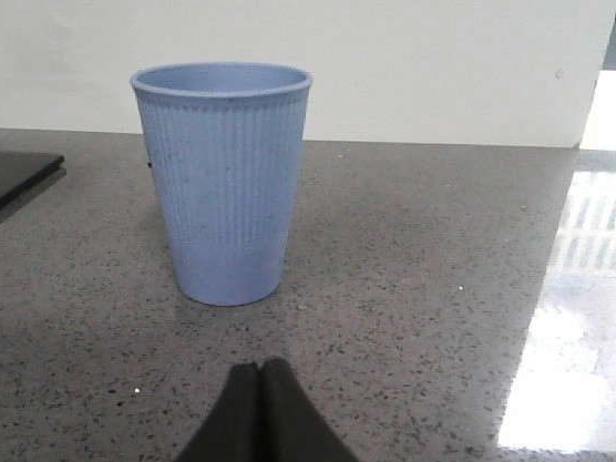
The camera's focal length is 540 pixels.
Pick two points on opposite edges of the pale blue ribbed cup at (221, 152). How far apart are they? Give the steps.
Physical size ≈ 12.5 cm
Opposite edges: (221, 62), (221, 305)
Apparent size = 305 - 62 = 243 px
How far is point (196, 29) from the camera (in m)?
0.521
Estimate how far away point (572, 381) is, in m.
0.229
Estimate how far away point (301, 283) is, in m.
0.299
